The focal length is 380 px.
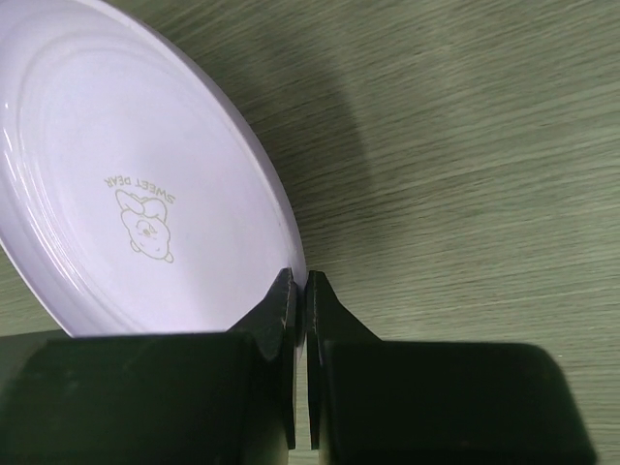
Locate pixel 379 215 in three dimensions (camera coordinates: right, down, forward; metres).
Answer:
(0.034, -0.008, 0.189)

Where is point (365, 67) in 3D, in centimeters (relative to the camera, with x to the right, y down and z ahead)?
(2.5, -7.6, 17.5)

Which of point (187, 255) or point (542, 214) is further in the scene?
point (187, 255)

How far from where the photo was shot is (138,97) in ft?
0.518

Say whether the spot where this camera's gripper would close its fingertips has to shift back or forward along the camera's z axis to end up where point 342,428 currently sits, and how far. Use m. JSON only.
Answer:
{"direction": "back", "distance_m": 0.117}

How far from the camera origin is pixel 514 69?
0.509 feet

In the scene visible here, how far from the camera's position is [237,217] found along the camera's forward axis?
16.3cm

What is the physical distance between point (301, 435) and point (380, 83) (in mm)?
147

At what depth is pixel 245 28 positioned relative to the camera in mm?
190

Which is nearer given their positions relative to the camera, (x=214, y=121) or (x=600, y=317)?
(x=214, y=121)

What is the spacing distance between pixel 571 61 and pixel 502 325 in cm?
11.7

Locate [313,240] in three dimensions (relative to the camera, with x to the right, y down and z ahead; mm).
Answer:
(1, 5, 205)

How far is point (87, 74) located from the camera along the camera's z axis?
16.3cm

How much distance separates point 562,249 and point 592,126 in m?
0.052

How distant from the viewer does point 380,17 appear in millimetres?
168

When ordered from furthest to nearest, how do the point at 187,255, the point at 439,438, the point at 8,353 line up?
the point at 8,353 → the point at 187,255 → the point at 439,438

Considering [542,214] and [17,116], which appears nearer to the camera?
[542,214]

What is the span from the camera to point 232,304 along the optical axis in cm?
18.6

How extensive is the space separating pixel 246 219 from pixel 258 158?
4.8 centimetres

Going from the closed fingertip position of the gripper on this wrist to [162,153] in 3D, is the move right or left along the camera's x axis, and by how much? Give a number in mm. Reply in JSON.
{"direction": "left", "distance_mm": 64}

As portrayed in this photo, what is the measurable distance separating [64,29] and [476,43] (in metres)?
0.169

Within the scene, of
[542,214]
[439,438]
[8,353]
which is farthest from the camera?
[8,353]

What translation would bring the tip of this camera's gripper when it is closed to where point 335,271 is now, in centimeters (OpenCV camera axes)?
(1.6, 0.3, 5.5)

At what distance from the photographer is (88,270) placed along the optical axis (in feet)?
0.731

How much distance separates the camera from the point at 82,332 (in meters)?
0.225

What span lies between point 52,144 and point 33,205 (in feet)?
0.143

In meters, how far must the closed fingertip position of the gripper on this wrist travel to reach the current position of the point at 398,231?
0.063
